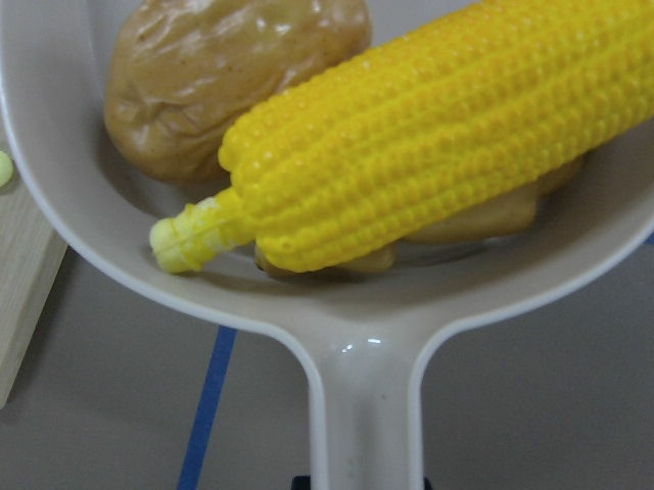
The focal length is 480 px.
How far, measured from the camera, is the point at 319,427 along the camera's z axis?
12.4 cm

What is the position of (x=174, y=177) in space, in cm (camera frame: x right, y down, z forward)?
(-5.4, -2.5, 16.8)

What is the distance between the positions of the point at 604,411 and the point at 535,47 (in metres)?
0.204

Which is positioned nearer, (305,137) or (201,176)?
(305,137)

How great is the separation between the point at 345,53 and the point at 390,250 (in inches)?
2.62

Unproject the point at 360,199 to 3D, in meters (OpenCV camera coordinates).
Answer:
(0.009, -0.014, 0.135)

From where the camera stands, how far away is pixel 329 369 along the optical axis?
12.9cm

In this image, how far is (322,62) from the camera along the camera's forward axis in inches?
6.08

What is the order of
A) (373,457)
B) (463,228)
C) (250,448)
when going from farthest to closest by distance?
(250,448), (463,228), (373,457)

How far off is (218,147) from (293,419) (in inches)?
6.09

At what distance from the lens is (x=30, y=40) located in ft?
0.502

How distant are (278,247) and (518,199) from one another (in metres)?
0.080

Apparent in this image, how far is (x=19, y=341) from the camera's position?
254mm

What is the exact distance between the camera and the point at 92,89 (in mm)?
176

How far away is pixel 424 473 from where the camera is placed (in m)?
0.243

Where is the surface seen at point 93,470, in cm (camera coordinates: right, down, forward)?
(-12.4, 11.8, 25.0)

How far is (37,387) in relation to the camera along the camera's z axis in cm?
25.8

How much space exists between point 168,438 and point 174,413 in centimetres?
1.3

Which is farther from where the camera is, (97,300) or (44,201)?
(97,300)

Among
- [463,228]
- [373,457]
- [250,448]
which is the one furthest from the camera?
[250,448]

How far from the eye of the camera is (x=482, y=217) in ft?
0.511

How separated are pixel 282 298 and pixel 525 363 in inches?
6.41
